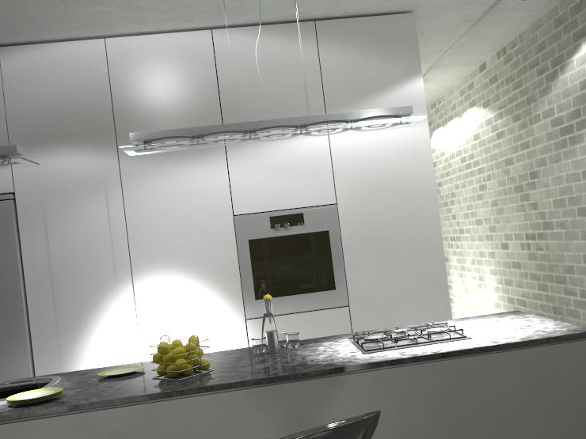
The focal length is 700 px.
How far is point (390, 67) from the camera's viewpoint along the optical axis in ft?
15.8

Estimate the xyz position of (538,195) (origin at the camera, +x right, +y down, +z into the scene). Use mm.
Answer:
(2048, -199, 5756)

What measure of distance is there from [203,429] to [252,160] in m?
2.31

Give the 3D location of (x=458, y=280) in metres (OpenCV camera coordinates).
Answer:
(2.01, 0.74, 8.39)

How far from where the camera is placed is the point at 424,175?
480 cm

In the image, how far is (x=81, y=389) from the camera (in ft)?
10.1

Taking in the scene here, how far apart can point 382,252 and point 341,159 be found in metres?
0.69

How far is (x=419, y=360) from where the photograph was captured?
9.34 feet

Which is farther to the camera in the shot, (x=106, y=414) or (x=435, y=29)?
(x=435, y=29)

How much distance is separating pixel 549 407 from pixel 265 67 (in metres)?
2.91

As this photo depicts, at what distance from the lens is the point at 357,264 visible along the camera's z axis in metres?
4.75

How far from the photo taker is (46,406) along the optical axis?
2813 millimetres

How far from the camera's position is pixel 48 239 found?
466 cm

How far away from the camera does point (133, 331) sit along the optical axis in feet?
15.3

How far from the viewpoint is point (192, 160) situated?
4723 millimetres

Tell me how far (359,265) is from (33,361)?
2.21m

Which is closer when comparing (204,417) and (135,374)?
(204,417)

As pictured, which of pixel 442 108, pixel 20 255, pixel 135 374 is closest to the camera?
pixel 135 374

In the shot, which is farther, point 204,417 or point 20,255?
point 20,255

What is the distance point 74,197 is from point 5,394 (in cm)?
158

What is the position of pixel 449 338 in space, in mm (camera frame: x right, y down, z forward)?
(694, 531, 3077)

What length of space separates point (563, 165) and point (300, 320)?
233cm

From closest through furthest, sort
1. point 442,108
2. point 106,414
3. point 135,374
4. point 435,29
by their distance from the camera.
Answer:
point 106,414 → point 135,374 → point 435,29 → point 442,108
